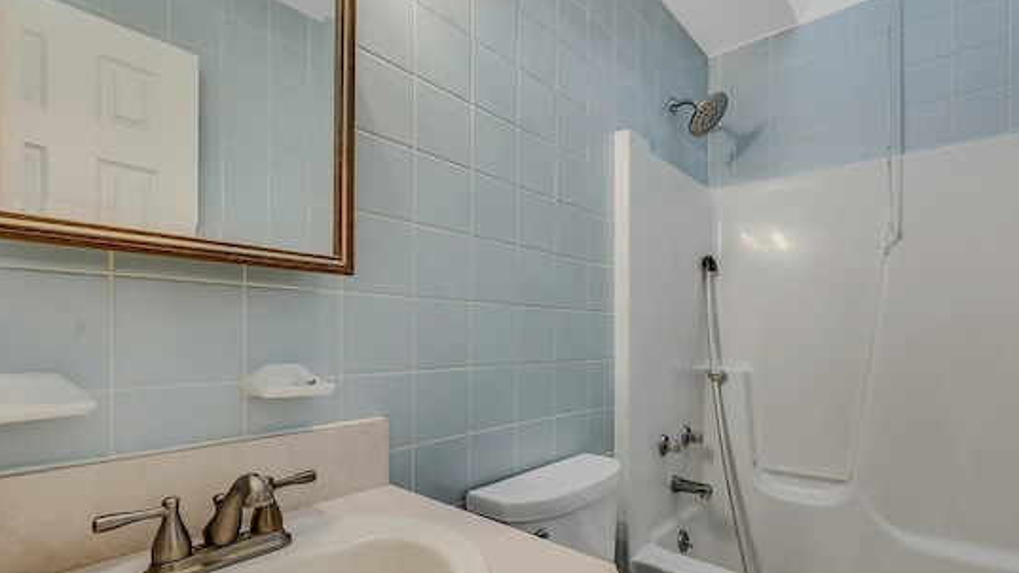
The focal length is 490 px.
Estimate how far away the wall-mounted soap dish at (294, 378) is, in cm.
72.0
